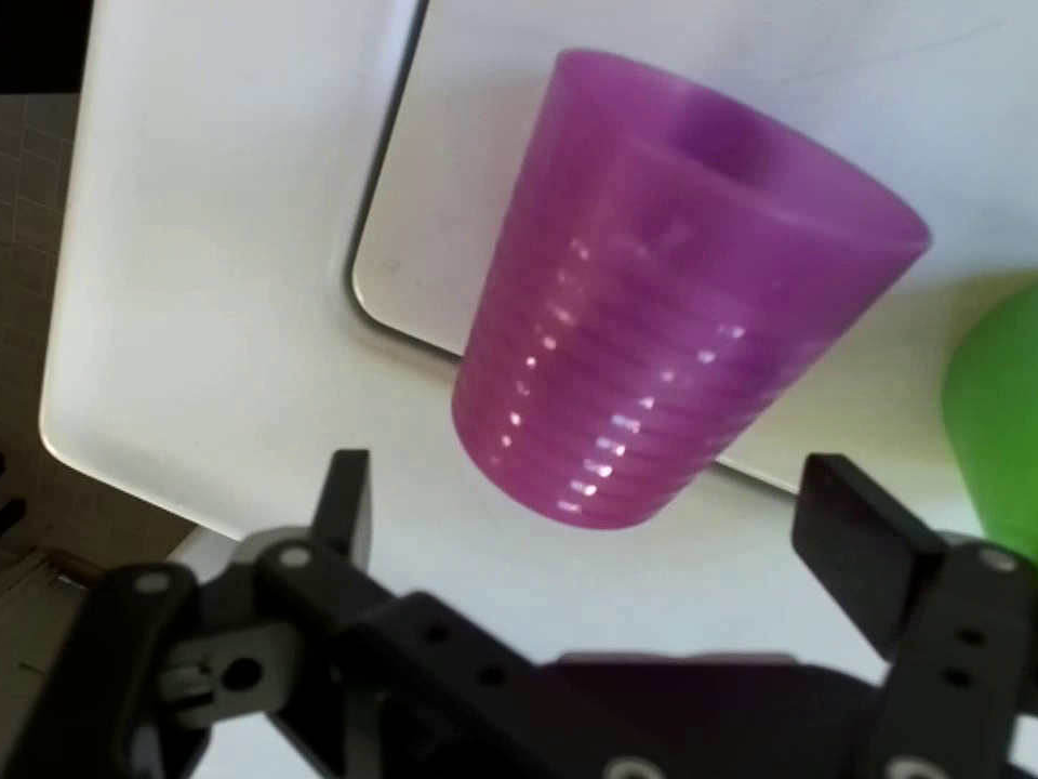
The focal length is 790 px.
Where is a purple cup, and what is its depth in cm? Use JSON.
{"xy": [707, 245], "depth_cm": 12.1}
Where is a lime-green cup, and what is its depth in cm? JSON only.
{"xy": [1028, 398], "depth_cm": 14.8}
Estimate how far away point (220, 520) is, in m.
0.26
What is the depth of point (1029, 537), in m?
0.13
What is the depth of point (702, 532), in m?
0.22
